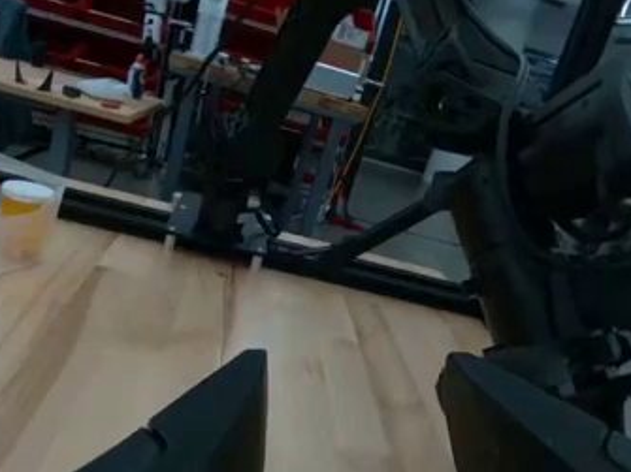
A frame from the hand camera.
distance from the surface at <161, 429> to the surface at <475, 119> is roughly 32.9 centimetres
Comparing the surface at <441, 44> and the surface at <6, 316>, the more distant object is the surface at <6, 316>.
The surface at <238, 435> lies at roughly 8.1 centimetres from the camera.
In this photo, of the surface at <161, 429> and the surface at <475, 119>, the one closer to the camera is the surface at <161, 429>.
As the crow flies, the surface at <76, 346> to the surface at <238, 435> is 43.1 centimetres.
